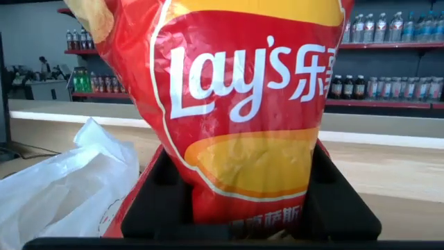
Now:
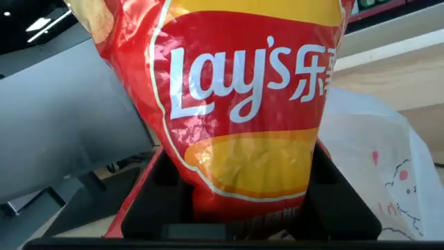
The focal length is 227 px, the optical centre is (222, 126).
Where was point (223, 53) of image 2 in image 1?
moved
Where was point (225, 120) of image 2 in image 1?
moved
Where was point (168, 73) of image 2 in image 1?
moved
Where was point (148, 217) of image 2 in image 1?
on the gripper
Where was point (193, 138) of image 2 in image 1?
moved
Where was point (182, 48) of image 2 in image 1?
moved
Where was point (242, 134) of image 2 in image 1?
moved
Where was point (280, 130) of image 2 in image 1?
moved
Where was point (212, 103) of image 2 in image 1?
moved
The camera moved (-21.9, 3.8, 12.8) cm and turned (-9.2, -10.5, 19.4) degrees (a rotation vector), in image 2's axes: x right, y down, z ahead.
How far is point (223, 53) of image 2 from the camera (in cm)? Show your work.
Same point in image 1: it moved, so can't triangulate
Depth by eye ≈ 6.0 cm
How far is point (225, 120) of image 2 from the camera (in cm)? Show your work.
Same point in image 1: it moved, so can't triangulate
Depth by eye ≈ 6.5 cm
